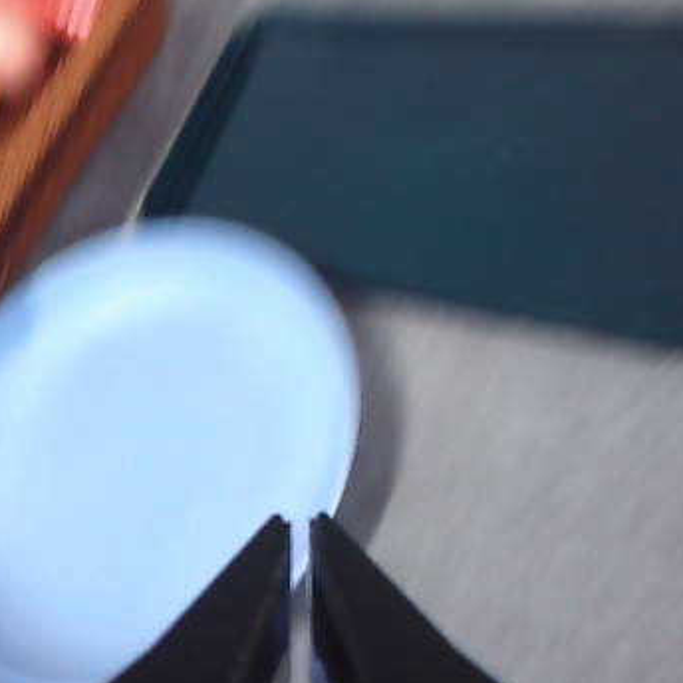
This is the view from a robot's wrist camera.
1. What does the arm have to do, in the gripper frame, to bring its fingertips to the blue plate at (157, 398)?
Move 6.0 centimeters left, 9.7 centimeters down and 24.3 centimeters forward.
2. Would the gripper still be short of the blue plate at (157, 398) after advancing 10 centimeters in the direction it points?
Yes
